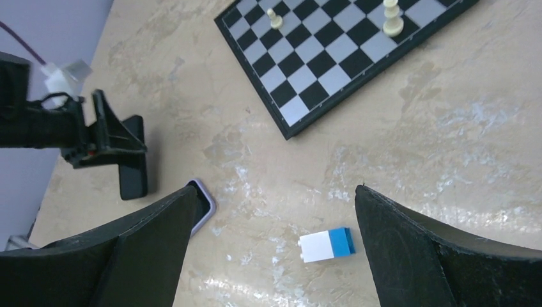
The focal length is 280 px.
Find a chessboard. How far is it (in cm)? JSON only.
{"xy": [309, 61], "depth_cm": 41.7}
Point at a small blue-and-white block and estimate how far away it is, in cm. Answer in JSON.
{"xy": [328, 244], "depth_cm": 32.6}
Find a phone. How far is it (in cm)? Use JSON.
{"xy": [206, 209], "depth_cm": 44.2}
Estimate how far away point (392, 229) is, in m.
0.10
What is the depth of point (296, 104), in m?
0.41
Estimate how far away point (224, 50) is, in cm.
53.3
